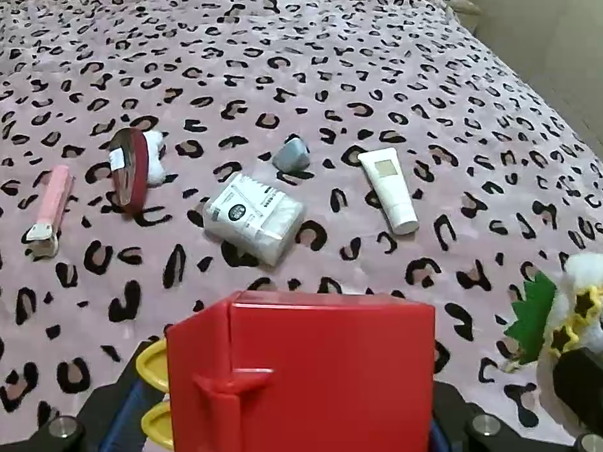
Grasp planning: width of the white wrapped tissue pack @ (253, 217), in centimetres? Probably around 8.1 centimetres.
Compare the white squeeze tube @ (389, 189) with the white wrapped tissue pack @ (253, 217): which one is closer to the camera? The white wrapped tissue pack is the nearer one.
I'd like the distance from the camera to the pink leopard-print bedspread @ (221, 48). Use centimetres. The camera is 61.6 centimetres from the pink leopard-print bedspread @ (221, 48).
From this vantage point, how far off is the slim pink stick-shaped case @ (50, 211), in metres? Maybe 0.362 metres.
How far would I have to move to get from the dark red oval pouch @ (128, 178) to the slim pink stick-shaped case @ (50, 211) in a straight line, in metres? Straight line: 0.089 metres.
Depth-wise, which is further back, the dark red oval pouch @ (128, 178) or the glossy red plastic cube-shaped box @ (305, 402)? the dark red oval pouch
